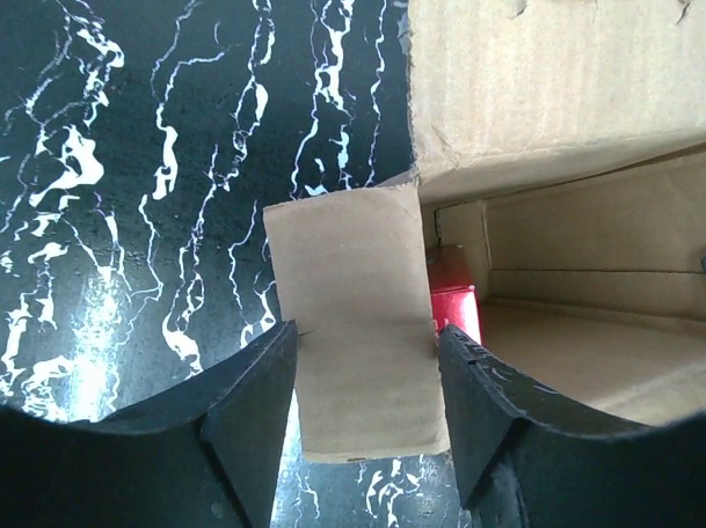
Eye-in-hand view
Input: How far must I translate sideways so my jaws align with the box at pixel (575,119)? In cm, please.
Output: Right by 7.3 cm
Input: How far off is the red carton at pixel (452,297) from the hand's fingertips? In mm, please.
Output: 43 mm
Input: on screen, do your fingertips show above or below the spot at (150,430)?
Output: Above
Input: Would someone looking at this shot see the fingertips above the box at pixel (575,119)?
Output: No
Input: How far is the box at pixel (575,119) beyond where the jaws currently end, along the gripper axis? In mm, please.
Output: 62 mm
